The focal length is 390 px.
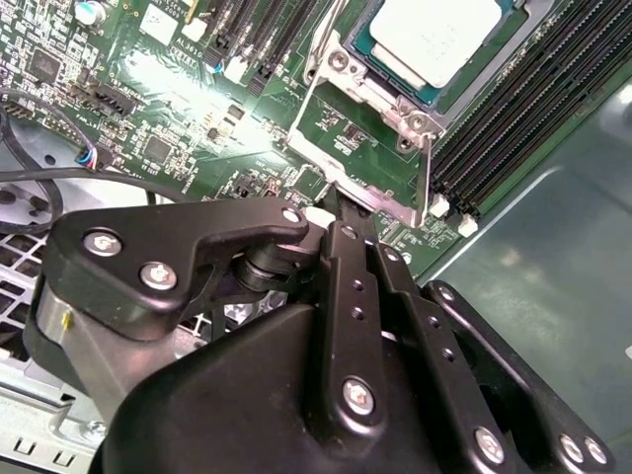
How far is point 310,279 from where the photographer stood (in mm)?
122

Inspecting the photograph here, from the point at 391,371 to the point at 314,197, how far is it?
136 millimetres

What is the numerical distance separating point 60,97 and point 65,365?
0.509 ft

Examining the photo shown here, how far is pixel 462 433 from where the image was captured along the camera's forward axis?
67 mm

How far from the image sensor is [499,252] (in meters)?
0.197

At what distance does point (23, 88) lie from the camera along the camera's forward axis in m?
0.182

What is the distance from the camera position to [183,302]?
0.072 m

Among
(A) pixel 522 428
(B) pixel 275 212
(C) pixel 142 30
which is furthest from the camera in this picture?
(C) pixel 142 30

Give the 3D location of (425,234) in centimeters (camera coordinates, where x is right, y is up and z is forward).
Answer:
(6.3, 0.0, 22.4)

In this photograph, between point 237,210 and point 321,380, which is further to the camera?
point 237,210

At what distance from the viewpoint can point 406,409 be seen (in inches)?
3.02

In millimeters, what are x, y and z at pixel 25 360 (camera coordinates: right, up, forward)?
(-128, -56, 171)

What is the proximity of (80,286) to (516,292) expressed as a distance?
17.1 cm

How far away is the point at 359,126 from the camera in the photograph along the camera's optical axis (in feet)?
0.628

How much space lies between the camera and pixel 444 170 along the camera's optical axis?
0.655 feet

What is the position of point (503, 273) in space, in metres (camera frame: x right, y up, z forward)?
(0.091, -0.019, 0.188)

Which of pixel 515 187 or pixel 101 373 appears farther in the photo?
pixel 515 187

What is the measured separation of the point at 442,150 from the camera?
0.195m

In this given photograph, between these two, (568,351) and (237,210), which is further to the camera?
(568,351)

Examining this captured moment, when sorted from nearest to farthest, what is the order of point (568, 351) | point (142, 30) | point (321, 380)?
point (321, 380)
point (568, 351)
point (142, 30)

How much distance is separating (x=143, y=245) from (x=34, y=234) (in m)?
0.189

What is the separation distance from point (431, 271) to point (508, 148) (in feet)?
0.264

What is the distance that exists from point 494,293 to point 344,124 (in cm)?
10.9
